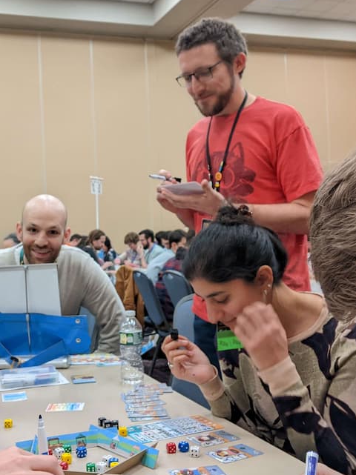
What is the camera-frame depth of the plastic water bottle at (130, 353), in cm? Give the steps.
Edges: (130, 310), (132, 386)
Real size parallel to the image plane ≈ 29.3 cm
Size in the image = √((132 − 130)² + (386 − 310)²) = 76 px
Focal length ≈ 540 px
Distance from the camera = focal length × real size / size in the image = 540 × 29.3 / 76 = 208.2 cm
